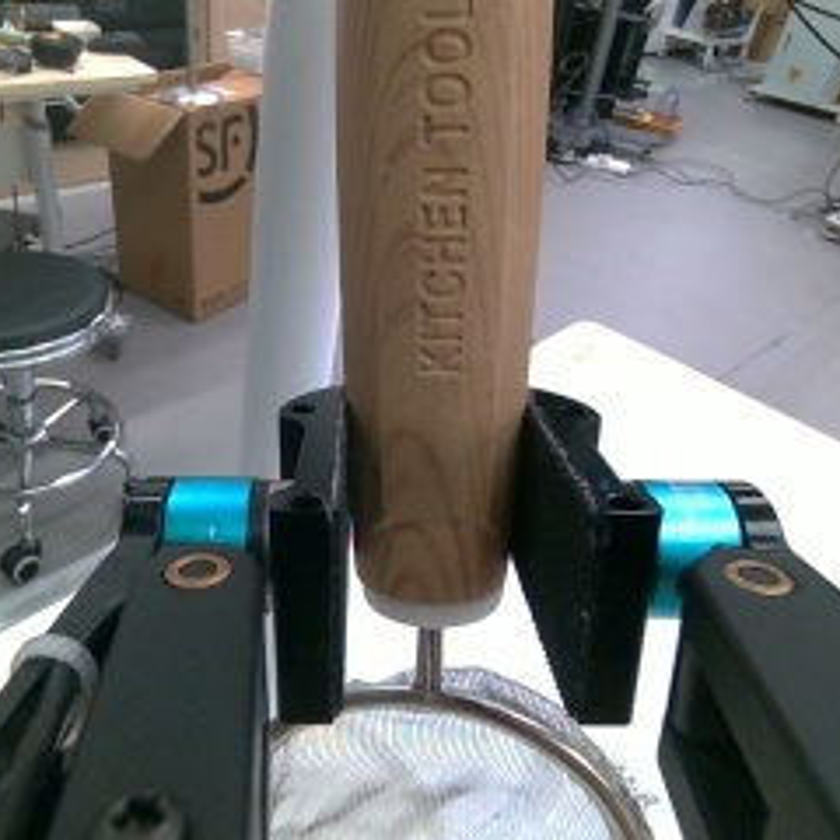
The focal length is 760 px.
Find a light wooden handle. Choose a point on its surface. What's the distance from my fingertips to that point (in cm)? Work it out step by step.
Where the fingertips would meet: pixel (425, 470), depth ≈ 11.4 cm
Light wooden handle: pixel (446, 61), depth ≈ 8.5 cm
Forward = object depth - fingertip depth = 8.5 - 11.4 = -2.9 cm
Right of the fingertips ≈ 0.0 cm
Down from the fingertips ≈ -4.8 cm
Straight-line distance = sqrt(forward^2 + right^2 + down^2) = sqrt((-2.9)^2 + 0.0^2 + (-4.8)^2) = 5.6 cm
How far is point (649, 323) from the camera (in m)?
2.348
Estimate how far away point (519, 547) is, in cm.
10.8
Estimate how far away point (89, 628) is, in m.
0.070
